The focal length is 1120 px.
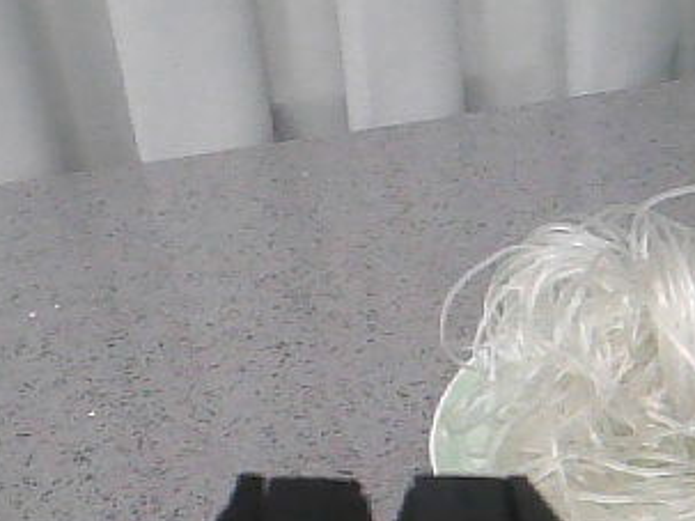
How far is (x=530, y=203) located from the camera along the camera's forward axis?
57.1 centimetres

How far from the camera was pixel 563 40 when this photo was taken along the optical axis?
27.56 inches

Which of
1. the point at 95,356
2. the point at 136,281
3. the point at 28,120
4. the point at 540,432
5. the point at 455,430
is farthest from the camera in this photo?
the point at 28,120

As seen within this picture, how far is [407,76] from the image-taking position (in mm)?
691

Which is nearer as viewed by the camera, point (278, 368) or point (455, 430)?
point (455, 430)

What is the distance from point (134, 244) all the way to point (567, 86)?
0.967 ft

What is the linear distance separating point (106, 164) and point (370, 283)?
28.1 centimetres

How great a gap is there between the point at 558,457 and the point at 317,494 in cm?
22.5

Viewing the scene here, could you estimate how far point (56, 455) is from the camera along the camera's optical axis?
43.1 cm

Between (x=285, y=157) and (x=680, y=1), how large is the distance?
274mm

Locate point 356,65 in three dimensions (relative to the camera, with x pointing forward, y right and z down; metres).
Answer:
(0.685, 0.006, -0.118)

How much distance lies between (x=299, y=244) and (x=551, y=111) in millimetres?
206

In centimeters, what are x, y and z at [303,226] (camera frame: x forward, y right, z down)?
(58.5, -2.3, -1.8)

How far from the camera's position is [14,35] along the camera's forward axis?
0.682m

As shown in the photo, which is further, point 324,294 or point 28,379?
point 324,294

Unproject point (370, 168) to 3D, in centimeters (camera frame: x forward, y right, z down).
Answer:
(64.1, 1.3, -5.2)

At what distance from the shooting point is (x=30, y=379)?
0.484 m

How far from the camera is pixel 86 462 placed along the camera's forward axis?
42.5 centimetres

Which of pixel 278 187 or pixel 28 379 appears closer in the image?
pixel 28 379

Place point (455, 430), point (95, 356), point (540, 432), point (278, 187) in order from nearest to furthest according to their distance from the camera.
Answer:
point (540, 432), point (455, 430), point (95, 356), point (278, 187)

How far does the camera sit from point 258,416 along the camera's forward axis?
0.435 metres

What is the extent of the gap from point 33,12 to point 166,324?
0.272m

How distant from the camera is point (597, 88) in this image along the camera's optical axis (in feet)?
2.308
